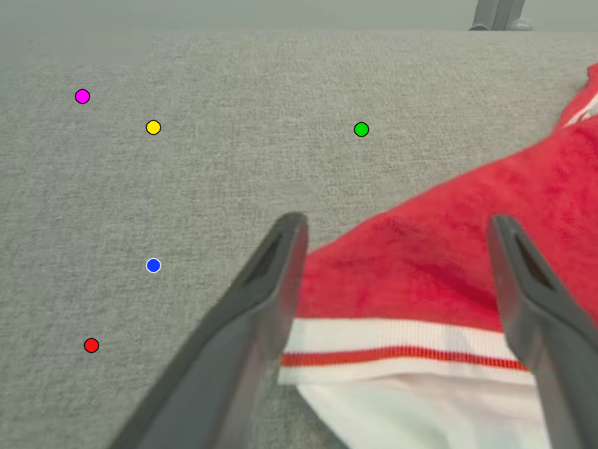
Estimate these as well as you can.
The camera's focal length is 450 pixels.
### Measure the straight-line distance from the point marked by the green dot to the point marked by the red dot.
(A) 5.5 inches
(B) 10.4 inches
(A)

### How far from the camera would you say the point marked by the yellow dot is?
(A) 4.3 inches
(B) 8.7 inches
(B)

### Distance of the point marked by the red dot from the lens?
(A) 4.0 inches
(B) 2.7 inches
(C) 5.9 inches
(C)

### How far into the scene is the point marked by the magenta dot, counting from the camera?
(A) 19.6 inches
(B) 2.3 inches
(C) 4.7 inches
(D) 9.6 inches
(D)

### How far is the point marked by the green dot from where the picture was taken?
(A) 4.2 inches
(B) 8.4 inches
(B)

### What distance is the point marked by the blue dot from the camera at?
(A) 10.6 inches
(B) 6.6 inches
(B)

